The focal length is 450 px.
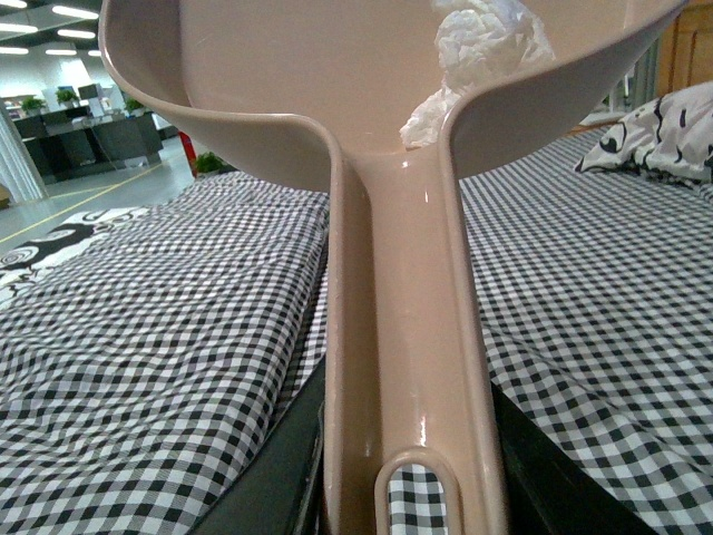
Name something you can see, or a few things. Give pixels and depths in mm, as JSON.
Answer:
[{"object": "trash", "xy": [481, 50], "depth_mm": 158}, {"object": "pink dustpan", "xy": [396, 280], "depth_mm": 104}]

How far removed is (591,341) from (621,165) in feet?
2.36

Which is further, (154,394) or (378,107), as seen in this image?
(154,394)

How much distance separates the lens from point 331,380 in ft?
0.25

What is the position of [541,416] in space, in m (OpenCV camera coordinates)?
(0.186, 0.142, 0.441)

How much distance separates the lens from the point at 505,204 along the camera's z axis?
102.4 centimetres

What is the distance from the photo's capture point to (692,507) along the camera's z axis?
1.079 ft

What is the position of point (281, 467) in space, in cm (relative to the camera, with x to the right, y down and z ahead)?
(-1.1, 2.8, 6.4)

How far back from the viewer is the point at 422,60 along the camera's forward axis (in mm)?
187

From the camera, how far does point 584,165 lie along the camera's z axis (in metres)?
1.14

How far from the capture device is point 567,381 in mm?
453

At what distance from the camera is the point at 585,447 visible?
39.9 cm

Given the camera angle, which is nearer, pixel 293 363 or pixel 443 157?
pixel 443 157

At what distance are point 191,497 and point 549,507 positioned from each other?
1.137ft

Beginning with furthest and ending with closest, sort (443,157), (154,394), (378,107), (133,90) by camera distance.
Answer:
(154,394) → (378,107) → (133,90) → (443,157)

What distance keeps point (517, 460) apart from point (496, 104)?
7.9 centimetres

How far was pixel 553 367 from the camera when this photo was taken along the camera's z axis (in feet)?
1.57

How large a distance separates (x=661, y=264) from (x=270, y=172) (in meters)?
0.71
